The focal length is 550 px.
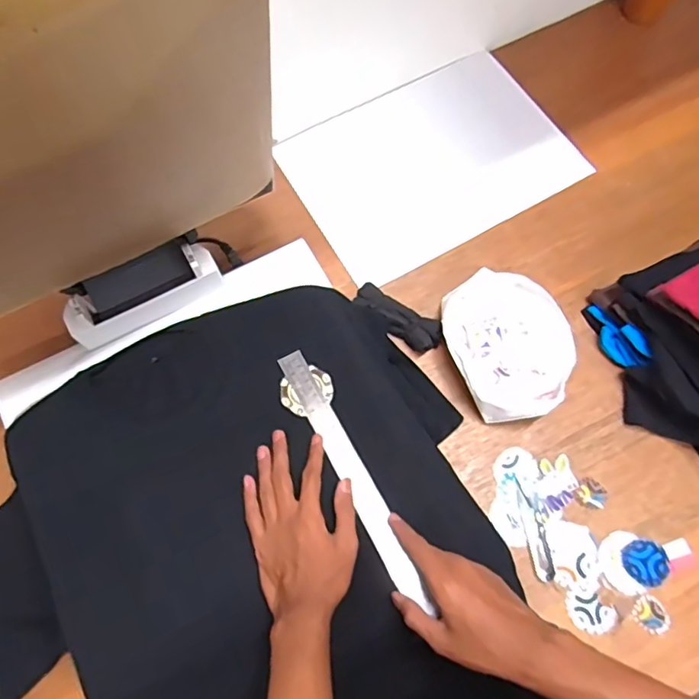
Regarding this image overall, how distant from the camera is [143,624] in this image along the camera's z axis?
0.593 meters

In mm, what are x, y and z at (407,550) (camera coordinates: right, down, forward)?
(57, 197, 536)

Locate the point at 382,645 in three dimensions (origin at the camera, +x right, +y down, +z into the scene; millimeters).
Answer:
(39, 350, 648)

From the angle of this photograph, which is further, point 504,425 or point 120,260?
point 504,425

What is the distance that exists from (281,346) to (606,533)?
463 millimetres

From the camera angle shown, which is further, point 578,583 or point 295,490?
point 578,583

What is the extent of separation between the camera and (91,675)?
0.543 metres

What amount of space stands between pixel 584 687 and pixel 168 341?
1.763 ft

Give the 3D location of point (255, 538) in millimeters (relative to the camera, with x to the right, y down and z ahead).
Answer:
(-96, 193, 559)

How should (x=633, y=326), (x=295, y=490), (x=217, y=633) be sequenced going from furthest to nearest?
1. (x=633, y=326)
2. (x=217, y=633)
3. (x=295, y=490)

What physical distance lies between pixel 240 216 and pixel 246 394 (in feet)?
0.930

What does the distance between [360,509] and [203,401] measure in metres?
0.239

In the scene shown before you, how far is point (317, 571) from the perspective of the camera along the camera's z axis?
0.524 meters

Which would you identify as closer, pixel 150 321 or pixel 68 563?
pixel 68 563

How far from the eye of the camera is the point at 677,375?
26.18 inches

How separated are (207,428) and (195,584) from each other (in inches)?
7.11

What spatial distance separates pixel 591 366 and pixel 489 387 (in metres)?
0.148

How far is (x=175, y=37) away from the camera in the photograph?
0.361 metres

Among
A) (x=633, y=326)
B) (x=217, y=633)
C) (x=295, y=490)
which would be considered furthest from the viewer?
(x=633, y=326)

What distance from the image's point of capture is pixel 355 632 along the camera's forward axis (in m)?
0.662

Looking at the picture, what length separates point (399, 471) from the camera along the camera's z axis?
0.588 meters

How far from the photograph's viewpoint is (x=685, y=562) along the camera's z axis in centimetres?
66.0

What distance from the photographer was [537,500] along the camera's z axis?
0.682 meters
